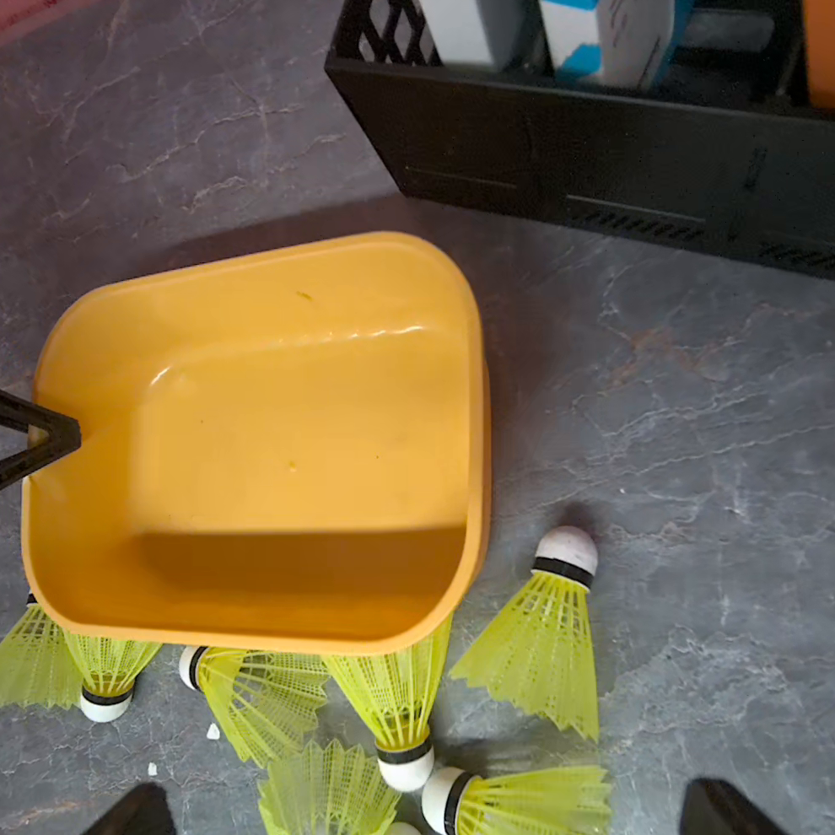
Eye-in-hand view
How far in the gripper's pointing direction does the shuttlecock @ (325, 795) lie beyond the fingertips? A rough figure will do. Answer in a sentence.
The shuttlecock @ (325, 795) lies ahead of the gripper tips, along the gripper axis, by 5 inches.
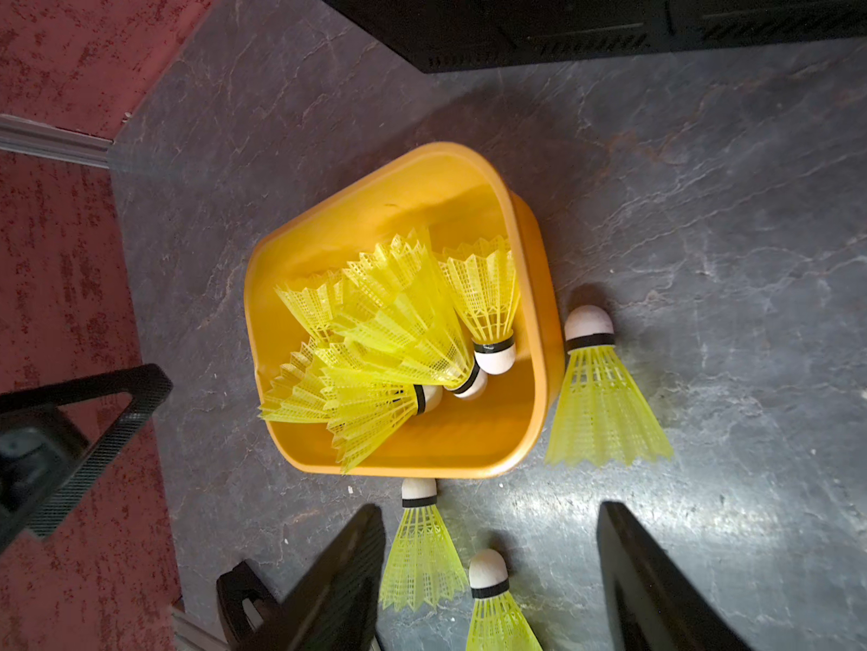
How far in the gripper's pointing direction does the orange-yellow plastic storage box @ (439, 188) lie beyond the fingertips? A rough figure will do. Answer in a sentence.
The orange-yellow plastic storage box @ (439, 188) lies ahead of the gripper tips, along the gripper axis, by 7 inches.
